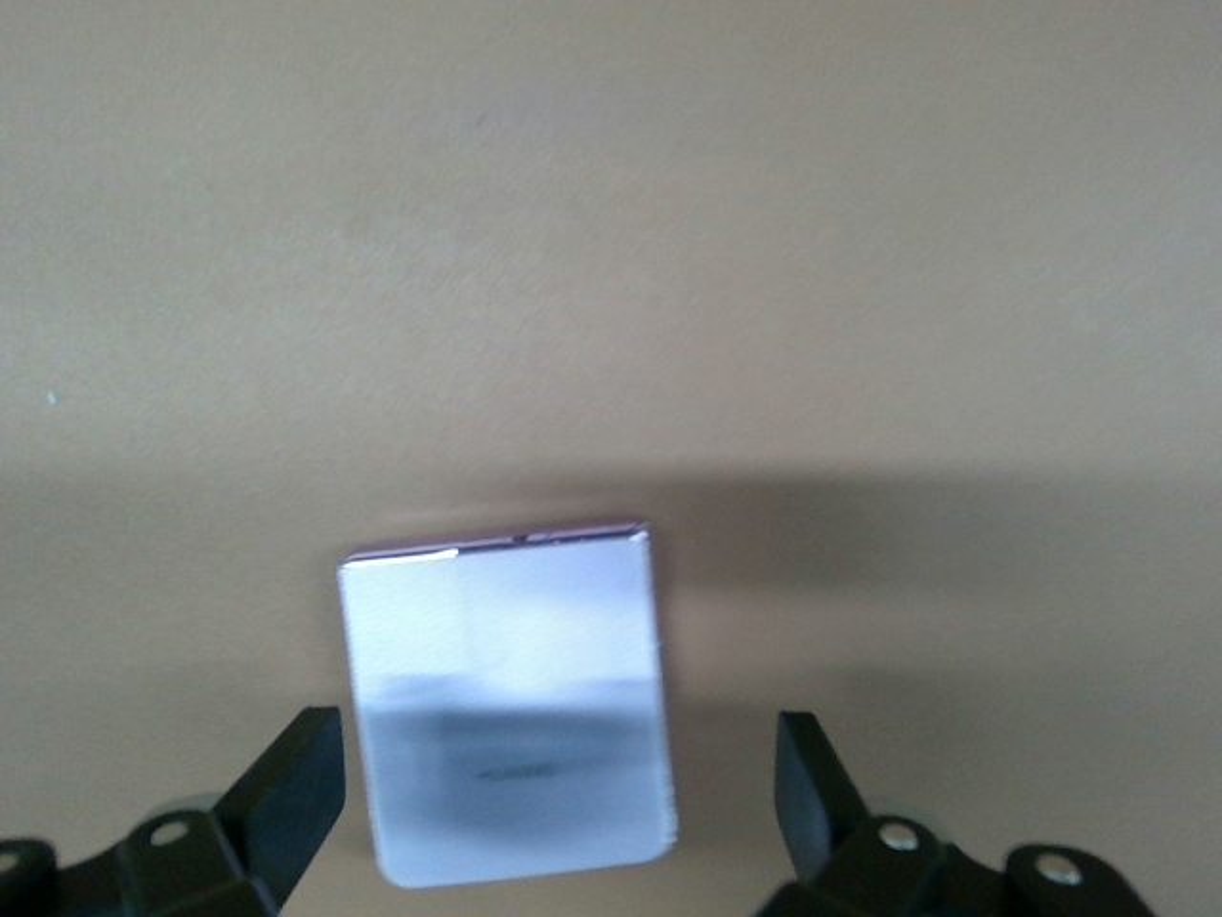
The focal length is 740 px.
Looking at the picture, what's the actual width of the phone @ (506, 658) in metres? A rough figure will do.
roughly 0.07 m
